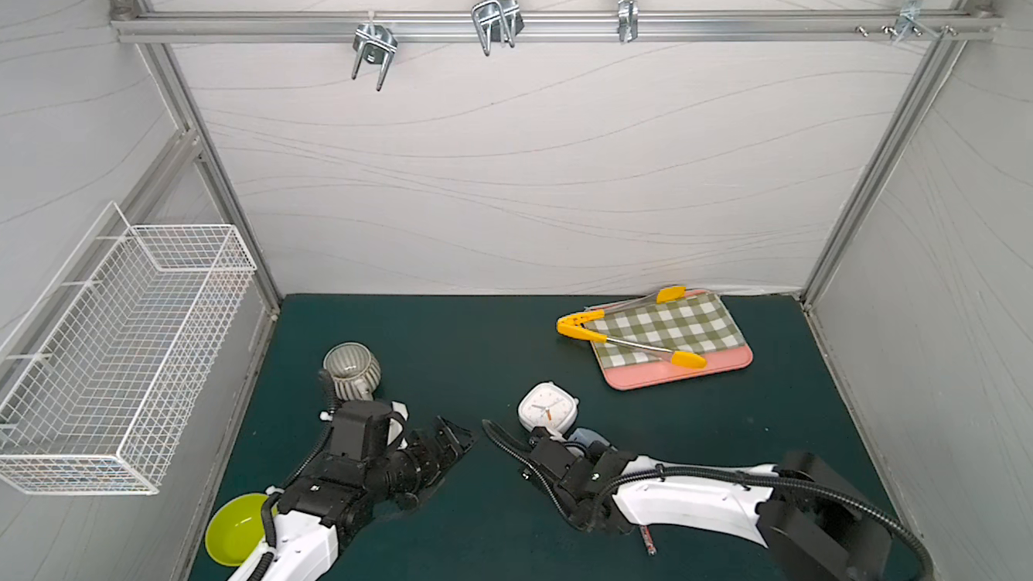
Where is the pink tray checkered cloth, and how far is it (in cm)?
(647, 342), 115.8 cm
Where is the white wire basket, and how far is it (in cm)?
(102, 384), 69.6 cm
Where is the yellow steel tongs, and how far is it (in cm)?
(574, 325), 115.7 cm
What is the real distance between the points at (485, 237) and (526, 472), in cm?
60.4
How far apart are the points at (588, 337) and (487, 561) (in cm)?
49.3
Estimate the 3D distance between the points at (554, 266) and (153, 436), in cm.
81.3
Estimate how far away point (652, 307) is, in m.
1.209
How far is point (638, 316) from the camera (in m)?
1.200
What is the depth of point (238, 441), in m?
1.016
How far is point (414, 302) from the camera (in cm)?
122.9
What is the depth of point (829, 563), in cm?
47.2
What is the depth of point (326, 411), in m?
0.639
